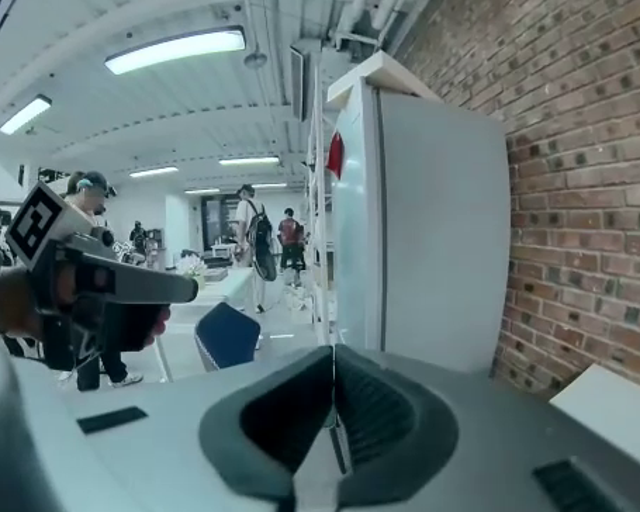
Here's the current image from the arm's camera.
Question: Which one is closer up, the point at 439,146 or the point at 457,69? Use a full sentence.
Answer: Comparing the point at 439,146 with the point at 457,69, the nearer to the camera is the point at 439,146.

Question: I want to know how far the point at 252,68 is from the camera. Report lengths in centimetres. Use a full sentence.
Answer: Along the camera's viewing axis, the point at 252,68 is 132.8 centimetres out.

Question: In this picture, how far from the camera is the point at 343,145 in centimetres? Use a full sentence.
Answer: The photo places the point at 343,145 at a depth of 62.7 centimetres.

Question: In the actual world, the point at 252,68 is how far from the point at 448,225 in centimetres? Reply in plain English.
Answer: Straight-line distance, the point at 252,68 to the point at 448,225: 187.3 centimetres.

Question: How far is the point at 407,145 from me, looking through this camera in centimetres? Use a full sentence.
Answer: The point at 407,145 lies at roughly 48.7 centimetres from the camera.

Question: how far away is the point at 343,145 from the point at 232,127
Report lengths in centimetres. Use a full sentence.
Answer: Between the point at 232,127 and the point at 343,145, the distance is 334.0 centimetres.

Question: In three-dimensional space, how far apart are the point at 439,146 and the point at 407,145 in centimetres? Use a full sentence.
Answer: The distance separating the point at 439,146 and the point at 407,145 is roughly 10.5 centimetres.

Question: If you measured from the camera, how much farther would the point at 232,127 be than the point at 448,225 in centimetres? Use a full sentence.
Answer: From the viewpoint, the point at 232,127 is farther than the point at 448,225 by approximately 250.8 centimetres.

